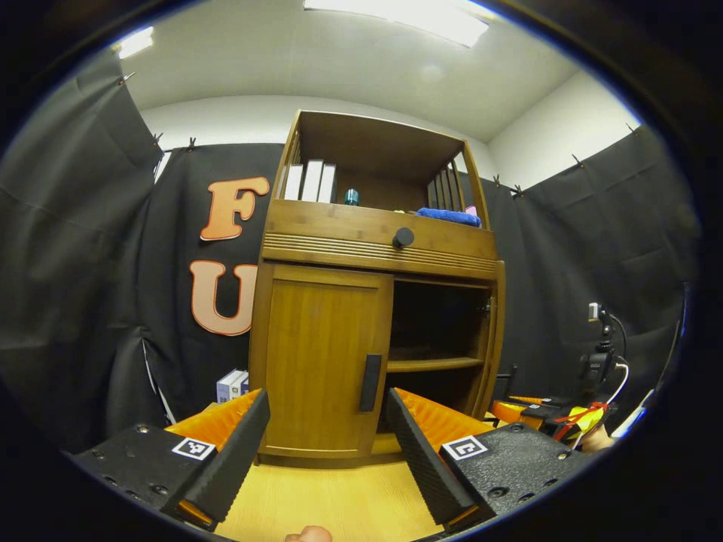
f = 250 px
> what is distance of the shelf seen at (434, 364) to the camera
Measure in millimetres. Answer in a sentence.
The camera is 514 millimetres from the shelf seen at (434, 364).
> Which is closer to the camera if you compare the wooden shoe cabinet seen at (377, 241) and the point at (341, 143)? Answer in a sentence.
The wooden shoe cabinet seen at (377, 241) is nearer.
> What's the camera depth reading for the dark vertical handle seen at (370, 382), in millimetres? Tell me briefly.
421 millimetres or so.
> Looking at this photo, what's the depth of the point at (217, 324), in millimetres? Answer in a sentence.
The depth is 780 millimetres.
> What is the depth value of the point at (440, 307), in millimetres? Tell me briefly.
About 791 millimetres from the camera.
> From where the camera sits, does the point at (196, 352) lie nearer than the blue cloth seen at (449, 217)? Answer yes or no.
no
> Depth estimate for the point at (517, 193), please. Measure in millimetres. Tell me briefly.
Close to 1163 millimetres.
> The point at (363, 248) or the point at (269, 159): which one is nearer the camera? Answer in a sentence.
It's the point at (363, 248).
